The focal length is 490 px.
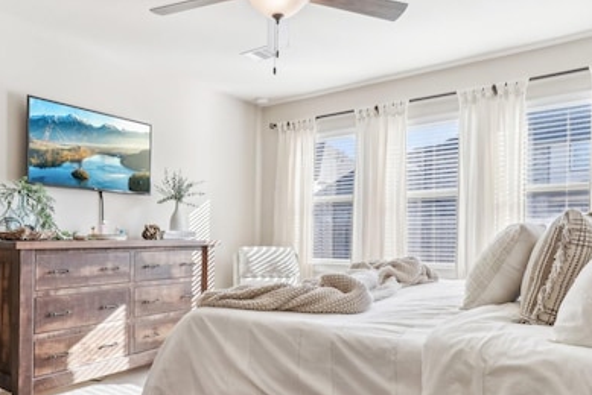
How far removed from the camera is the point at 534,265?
1.68 meters

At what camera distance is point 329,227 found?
5194 millimetres

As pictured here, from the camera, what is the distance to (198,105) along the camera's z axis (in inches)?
194

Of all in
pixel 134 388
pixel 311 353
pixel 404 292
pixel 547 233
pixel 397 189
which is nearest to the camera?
pixel 311 353

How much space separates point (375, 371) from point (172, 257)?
2784 mm

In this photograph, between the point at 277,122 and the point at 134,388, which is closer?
the point at 134,388

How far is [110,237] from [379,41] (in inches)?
99.3

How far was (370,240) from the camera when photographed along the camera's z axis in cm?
477

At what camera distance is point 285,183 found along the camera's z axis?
5.38m

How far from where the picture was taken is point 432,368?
4.03ft

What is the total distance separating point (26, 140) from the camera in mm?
3451

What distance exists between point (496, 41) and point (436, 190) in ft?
4.24

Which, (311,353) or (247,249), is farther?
(247,249)

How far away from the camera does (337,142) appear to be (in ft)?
17.2

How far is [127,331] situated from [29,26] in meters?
2.29

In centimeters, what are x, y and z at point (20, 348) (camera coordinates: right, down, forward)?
(-163, 89, 275)

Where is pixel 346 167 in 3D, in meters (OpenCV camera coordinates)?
(0.51, -0.29, 5.16)

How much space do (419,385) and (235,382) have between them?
24.6 inches

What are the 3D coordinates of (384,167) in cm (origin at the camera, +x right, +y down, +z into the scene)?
(83, -27, 477)

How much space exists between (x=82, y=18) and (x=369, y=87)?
8.74 feet

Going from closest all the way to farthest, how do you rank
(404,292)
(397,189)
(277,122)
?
1. (404,292)
2. (397,189)
3. (277,122)

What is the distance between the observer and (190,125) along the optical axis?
15.9ft
